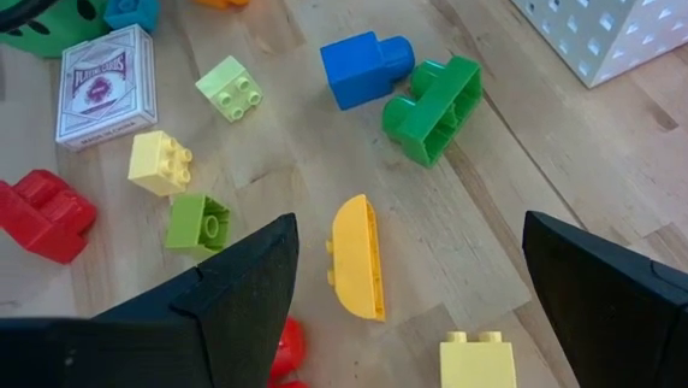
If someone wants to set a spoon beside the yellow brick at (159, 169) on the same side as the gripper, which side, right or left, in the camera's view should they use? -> Right
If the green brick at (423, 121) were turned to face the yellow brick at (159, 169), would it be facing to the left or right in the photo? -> Left
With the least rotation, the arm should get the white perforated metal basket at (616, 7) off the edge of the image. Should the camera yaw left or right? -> Left
